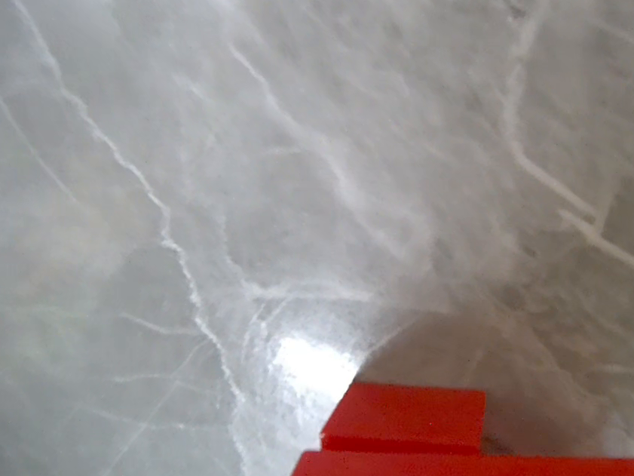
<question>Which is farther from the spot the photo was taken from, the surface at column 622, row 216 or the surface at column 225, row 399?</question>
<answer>the surface at column 225, row 399</answer>
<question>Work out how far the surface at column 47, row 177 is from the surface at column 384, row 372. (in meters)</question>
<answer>~0.085 metres</answer>
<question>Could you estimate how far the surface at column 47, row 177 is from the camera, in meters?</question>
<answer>~0.136 metres</answer>
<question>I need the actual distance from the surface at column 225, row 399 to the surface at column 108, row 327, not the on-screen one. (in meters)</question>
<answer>~0.032 metres</answer>
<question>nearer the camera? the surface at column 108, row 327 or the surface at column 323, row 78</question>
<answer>the surface at column 323, row 78</answer>
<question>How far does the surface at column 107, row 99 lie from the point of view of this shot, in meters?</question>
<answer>~0.126 metres</answer>
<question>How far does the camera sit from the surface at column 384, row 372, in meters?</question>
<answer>~0.117 metres</answer>
